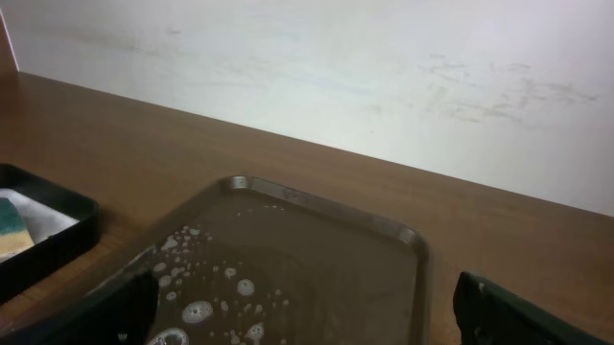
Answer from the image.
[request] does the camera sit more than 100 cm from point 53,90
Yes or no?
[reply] No
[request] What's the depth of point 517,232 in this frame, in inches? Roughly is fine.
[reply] 18 in
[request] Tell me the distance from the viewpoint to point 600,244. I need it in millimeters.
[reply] 451 mm
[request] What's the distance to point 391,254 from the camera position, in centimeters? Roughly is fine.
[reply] 38 cm
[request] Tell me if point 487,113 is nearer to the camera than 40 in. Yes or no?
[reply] Yes
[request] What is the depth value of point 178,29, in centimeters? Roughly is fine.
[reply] 65 cm
